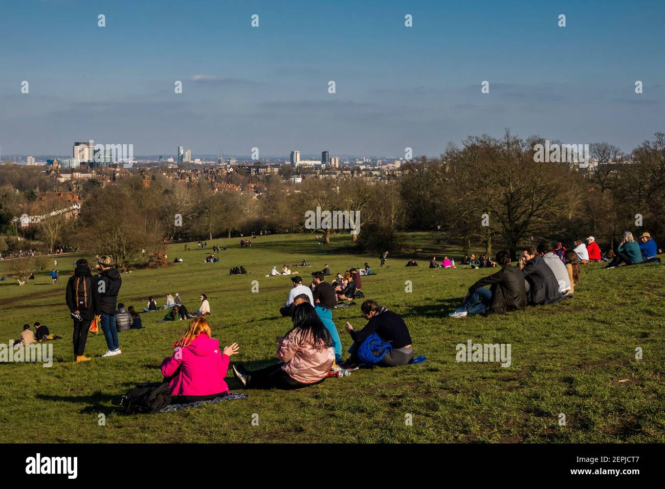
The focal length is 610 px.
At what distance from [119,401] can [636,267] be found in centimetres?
1726

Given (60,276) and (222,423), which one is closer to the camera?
(222,423)

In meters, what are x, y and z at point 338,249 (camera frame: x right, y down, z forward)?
(0.72, 0.55, 68.06)

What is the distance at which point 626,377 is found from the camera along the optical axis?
8922 mm

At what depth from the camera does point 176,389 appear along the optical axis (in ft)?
30.0

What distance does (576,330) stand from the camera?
12.7 m

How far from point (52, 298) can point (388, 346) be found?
36.9 m

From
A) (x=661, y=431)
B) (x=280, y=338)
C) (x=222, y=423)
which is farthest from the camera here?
(x=280, y=338)

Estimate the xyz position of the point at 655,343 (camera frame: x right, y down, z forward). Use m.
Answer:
(5.84, 1.80, 10.95)

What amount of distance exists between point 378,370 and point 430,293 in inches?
393

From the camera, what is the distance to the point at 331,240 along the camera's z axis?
7919cm

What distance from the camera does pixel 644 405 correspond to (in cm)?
761

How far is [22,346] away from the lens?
17469 mm

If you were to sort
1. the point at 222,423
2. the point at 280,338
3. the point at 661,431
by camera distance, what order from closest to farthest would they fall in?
the point at 661,431 → the point at 222,423 → the point at 280,338

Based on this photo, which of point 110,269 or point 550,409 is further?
point 110,269

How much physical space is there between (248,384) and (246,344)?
15.8 feet

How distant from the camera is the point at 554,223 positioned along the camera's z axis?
5019cm

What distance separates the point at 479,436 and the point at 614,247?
156 ft

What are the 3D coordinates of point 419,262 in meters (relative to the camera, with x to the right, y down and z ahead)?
(7.54, 1.53, 52.34)

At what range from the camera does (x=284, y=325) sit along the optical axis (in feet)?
55.9

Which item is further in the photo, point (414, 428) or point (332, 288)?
point (332, 288)

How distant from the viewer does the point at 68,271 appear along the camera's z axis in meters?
63.4
